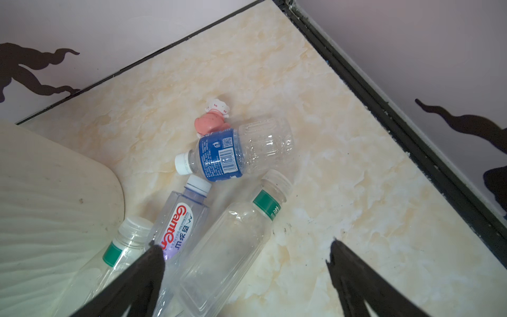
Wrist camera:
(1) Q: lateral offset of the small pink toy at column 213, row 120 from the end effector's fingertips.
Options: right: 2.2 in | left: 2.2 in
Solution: left: 2.2 in
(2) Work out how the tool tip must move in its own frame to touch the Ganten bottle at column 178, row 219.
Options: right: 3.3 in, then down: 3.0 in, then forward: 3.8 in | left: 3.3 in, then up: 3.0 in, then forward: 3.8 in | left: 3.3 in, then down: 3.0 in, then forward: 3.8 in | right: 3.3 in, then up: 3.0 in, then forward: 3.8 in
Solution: left: 3.3 in, then down: 3.0 in, then forward: 3.8 in
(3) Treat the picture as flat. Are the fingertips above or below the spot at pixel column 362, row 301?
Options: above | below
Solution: above
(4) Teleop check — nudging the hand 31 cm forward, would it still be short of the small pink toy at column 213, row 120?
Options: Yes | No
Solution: No
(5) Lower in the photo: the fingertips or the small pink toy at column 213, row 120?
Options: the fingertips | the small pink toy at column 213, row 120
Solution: the fingertips
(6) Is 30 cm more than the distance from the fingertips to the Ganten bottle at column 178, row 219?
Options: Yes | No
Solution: Yes
